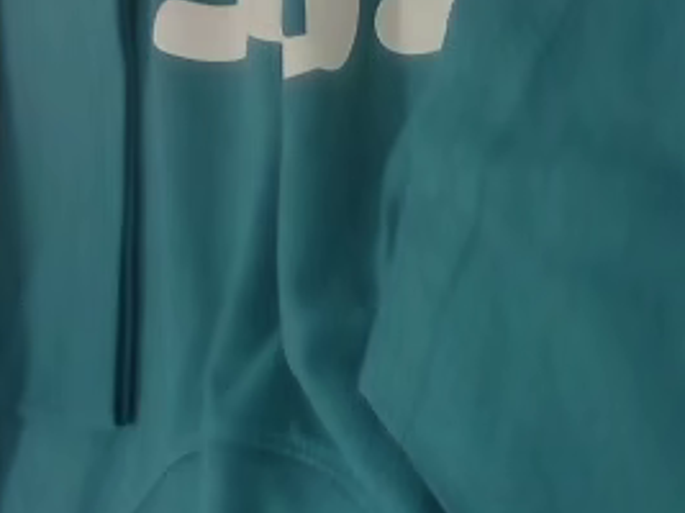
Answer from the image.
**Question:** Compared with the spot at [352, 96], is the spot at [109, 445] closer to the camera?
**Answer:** no

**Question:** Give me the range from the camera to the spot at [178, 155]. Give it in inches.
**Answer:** about 14.8in

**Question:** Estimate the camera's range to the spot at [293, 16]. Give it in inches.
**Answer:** about 12.4in

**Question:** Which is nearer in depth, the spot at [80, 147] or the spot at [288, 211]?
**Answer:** the spot at [288, 211]

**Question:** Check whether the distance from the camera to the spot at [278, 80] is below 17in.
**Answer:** yes

